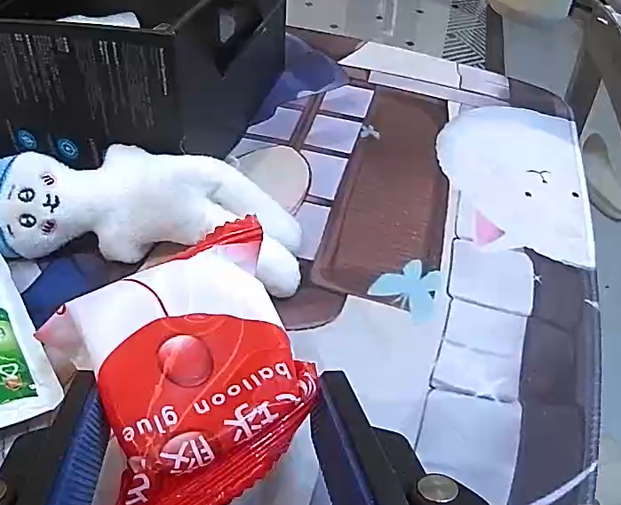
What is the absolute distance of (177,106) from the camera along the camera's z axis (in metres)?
0.167

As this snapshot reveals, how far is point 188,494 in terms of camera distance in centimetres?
10.0

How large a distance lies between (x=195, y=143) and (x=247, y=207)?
0.033 metres

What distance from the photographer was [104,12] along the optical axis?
0.889 ft

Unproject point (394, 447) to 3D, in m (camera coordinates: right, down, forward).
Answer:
(0.016, 0.034, 0.091)

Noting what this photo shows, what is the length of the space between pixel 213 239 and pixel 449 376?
85mm

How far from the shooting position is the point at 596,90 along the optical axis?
0.313 meters

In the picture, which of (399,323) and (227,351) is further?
(399,323)

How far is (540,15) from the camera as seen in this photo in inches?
13.97

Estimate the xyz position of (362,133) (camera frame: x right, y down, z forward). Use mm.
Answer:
(24, -54, 245)

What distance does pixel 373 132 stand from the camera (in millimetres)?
247

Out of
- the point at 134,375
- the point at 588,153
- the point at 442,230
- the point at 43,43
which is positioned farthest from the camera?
the point at 588,153

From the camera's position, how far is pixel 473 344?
0.574 feet

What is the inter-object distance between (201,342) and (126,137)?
0.331 ft

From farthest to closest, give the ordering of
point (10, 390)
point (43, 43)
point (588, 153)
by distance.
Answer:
point (588, 153), point (43, 43), point (10, 390)

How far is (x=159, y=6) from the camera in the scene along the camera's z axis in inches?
10.36

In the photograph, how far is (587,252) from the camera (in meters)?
0.209

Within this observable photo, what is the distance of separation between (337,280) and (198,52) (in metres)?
0.089

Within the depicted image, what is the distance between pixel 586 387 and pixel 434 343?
0.058 meters

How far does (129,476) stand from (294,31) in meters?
0.282

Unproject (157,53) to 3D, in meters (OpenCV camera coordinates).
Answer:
(-0.045, -0.061, 0.154)

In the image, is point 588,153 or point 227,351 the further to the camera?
point 588,153

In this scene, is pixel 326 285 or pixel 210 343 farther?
pixel 326 285
